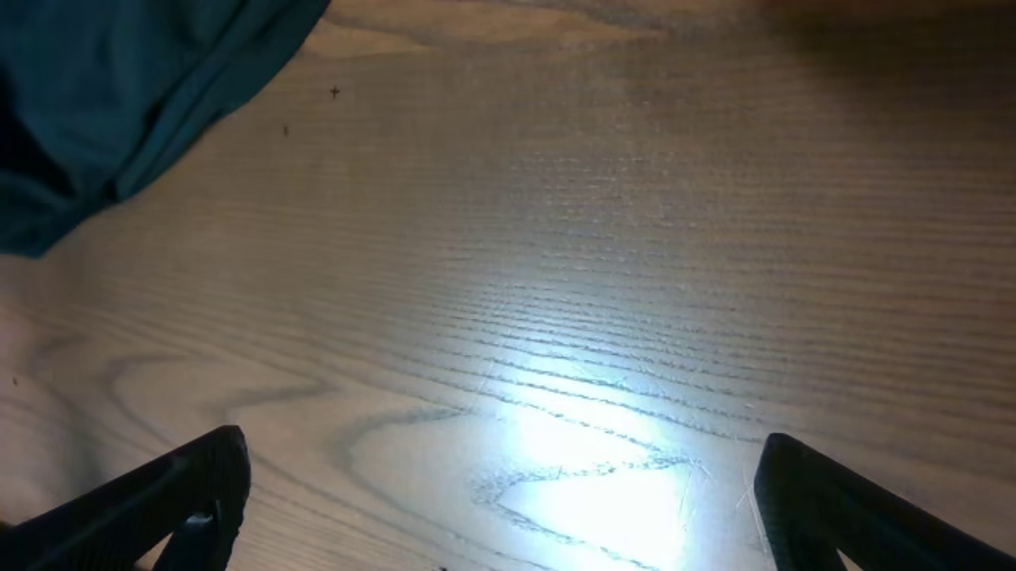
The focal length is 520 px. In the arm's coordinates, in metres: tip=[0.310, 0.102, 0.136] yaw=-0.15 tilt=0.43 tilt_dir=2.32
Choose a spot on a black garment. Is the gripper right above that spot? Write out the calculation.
Black garment: at (124, 70)
Where the gripper would land: (616, 309)
Error right in the image ≈ -0.287 m
Error up in the image ≈ 0.124 m
Image right, in the arm's axes = (cos(yaw), sin(yaw)) = (cos(-0.15), sin(-0.15)) = (0.989, -0.149)
Image up, in the arm's axes = (-sin(yaw), cos(yaw)) = (0.149, 0.989)
Move = error right × image right + error up × image up = -0.287 × (0.989, -0.149) + 0.124 × (0.149, 0.989) = (-0.265, 0.165) m
New position = tip + move = (0.310, 0.102) + (-0.265, 0.165) = (0.045, 0.267) m
Distance to move = √((-0.265)² + 0.165²) = 0.312 m
Lined up (within 0.02 m)? 0.312 ≥ 0.02, so no
